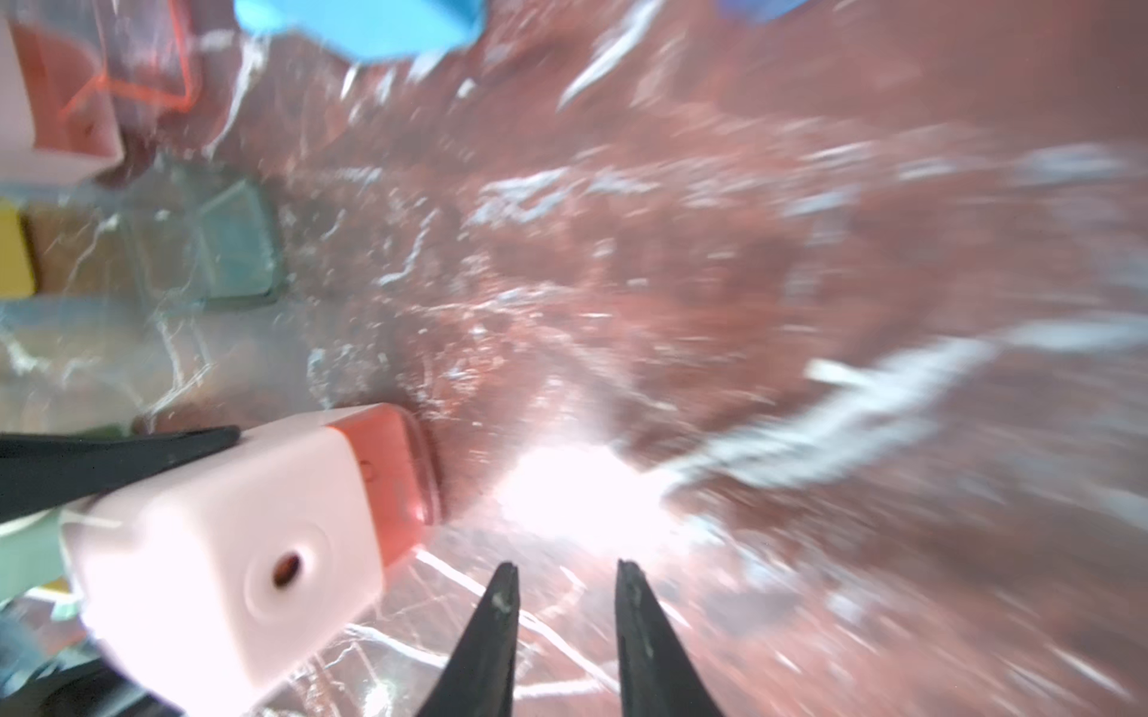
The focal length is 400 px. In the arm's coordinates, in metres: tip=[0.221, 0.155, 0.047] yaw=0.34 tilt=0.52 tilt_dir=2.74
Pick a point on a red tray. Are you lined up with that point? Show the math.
Red tray: pixel (394, 471)
Spot straight below the gripper: (613, 505)
Offset right in the image: about -0.074 m
Offset up in the image: about 0.006 m
Image right, in the arm's axes = (cos(yaw), sin(yaw)) = (cos(0.34), sin(0.34)) = (0.943, 0.333)
Image up, in the arm's axes = (-sin(yaw), cos(yaw)) = (-0.333, 0.943)
Move = offset right * image right + offset up * image up = -0.074 * (0.943, 0.333) + 0.006 * (-0.333, 0.943) = (-0.072, -0.019) m
Target = tip + move = (0.221, 0.155) + (-0.072, -0.019) = (0.149, 0.136) m
Length of the move = sqrt((-0.072)^2 + (-0.019)^2) = 0.074 m
Lined up (within 0.02 m)? 0.074 >= 0.02, so no
